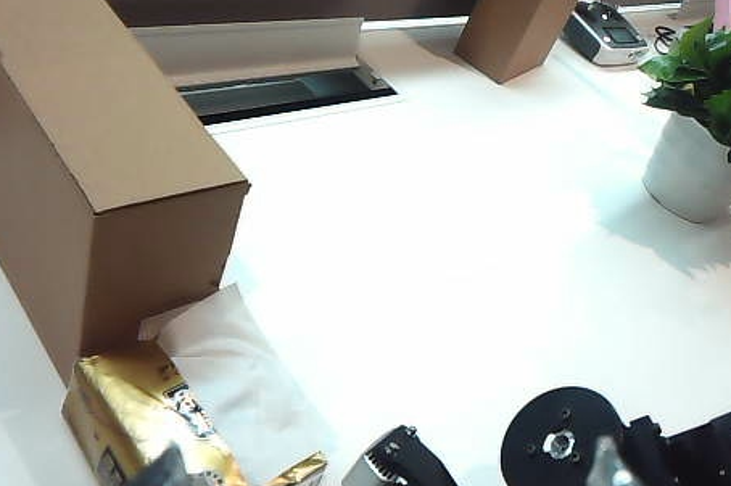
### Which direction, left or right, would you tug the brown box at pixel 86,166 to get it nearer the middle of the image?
right

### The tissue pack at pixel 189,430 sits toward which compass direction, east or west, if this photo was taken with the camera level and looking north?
west

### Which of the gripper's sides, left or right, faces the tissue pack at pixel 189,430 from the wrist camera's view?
left

